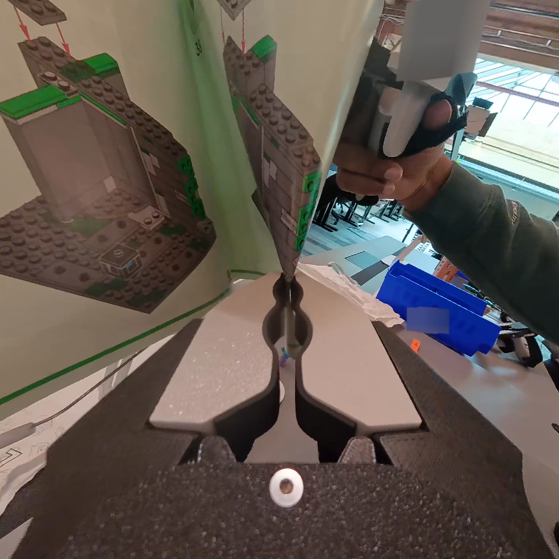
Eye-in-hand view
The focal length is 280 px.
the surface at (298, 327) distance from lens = 10.3cm.
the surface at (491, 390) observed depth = 54.8cm.
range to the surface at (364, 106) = 20.9cm.
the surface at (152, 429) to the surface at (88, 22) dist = 15.9cm.
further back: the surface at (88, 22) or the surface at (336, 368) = The surface at (88, 22).
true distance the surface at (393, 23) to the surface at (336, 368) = 613.8cm.
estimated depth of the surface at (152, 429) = 6.1cm.
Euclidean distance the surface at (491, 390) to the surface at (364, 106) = 62.1cm.
